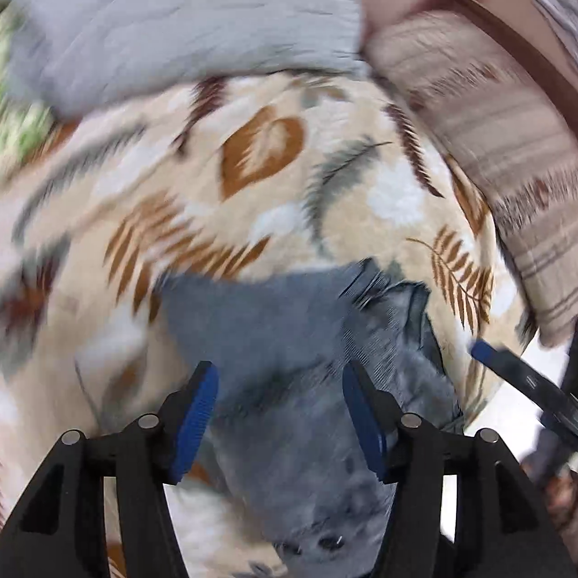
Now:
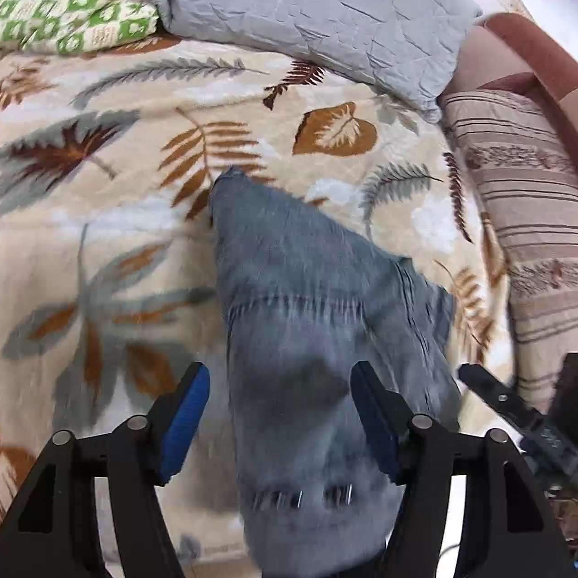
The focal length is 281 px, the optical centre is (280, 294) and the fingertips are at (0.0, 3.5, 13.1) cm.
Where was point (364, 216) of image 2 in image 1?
[314, 236]
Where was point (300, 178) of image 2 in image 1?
[238, 224]
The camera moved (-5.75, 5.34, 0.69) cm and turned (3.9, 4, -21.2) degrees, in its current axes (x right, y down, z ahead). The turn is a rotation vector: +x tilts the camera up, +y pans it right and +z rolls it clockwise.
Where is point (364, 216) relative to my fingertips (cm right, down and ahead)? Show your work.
Match in image 1: (314, 236)
Lens distortion: too large to triangulate
Estimated depth ≈ 27.7 cm
Right of the camera ≈ 8.9 cm
Down from the camera ≈ -8.1 cm
Offset = (right, down, depth) − fingertips = (8.9, -8.1, 27.7) − (0.0, 3.5, 13.1) = (8.9, -11.6, 14.6) cm
Would closing now pinch that exact spot? no
